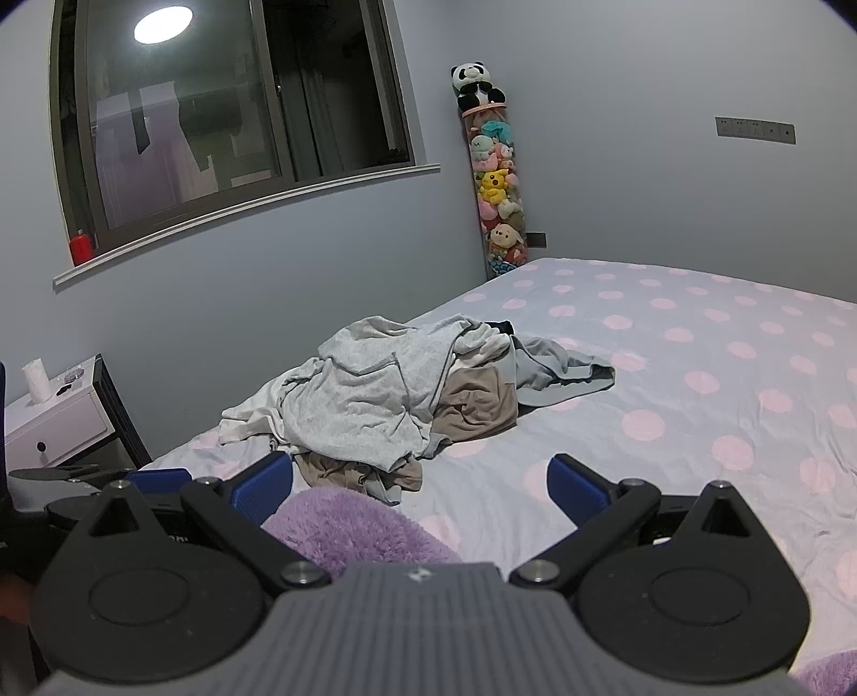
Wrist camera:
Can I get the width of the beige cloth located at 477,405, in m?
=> about 0.119 m
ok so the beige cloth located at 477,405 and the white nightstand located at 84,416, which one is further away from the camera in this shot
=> the white nightstand
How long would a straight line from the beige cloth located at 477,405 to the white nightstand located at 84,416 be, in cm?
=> about 104.5 cm
